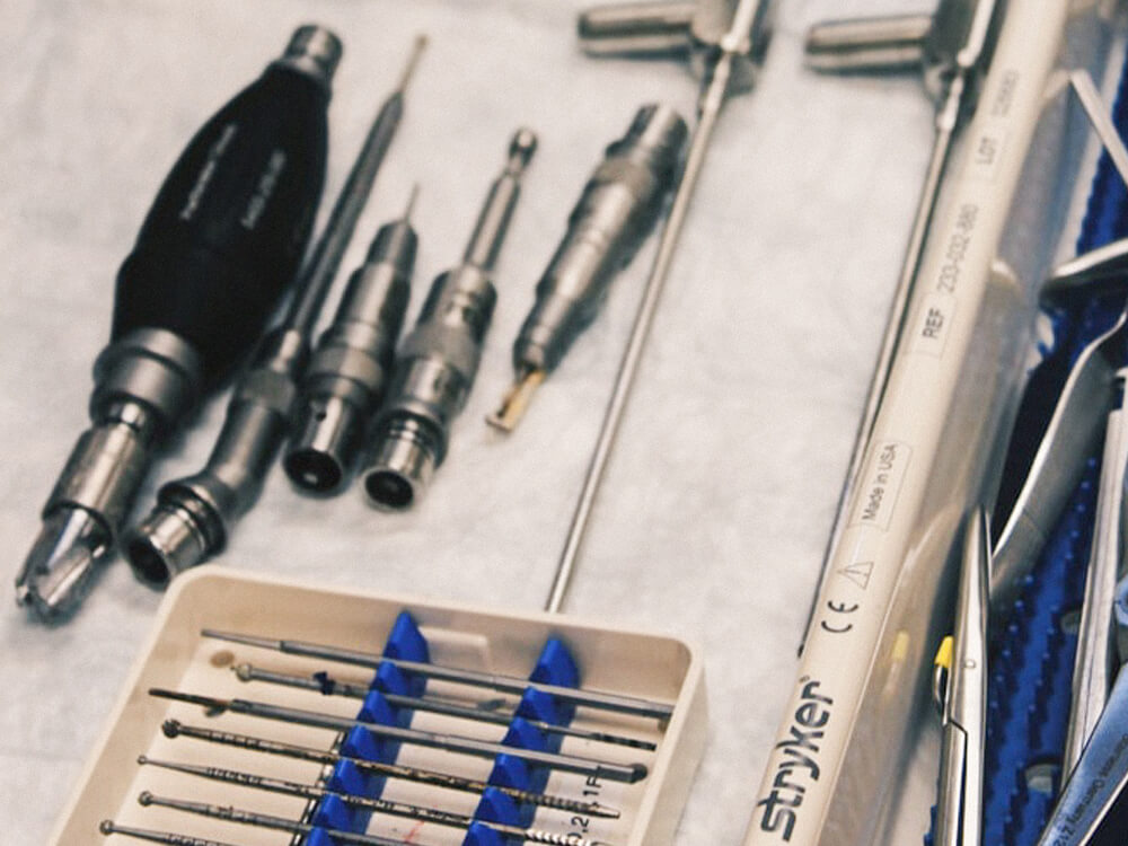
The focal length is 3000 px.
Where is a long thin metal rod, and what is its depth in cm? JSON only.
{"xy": [890, 343], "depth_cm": 65.8}
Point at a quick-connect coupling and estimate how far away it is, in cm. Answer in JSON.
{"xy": [442, 352], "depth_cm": 66.1}
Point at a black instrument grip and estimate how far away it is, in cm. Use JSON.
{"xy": [231, 221], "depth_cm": 67.6}
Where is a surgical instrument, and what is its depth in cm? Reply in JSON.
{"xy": [187, 306], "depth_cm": 66.4}
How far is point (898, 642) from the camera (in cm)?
57.8
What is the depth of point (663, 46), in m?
0.729
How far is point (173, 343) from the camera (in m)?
0.662
